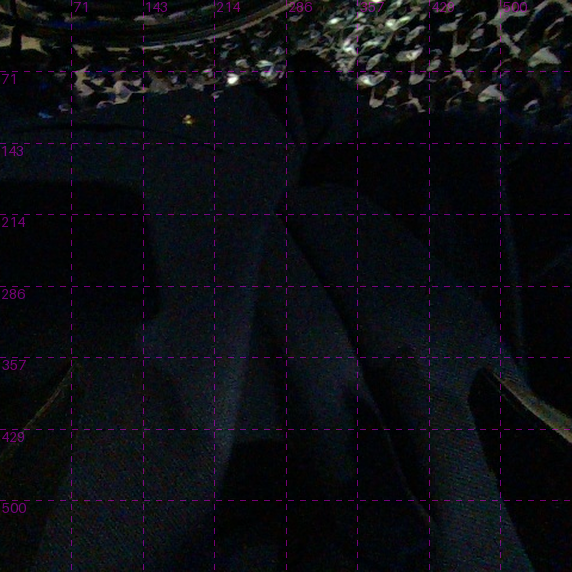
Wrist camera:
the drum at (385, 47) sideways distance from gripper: right 117 millimetres
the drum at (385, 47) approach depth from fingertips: 352 millimetres
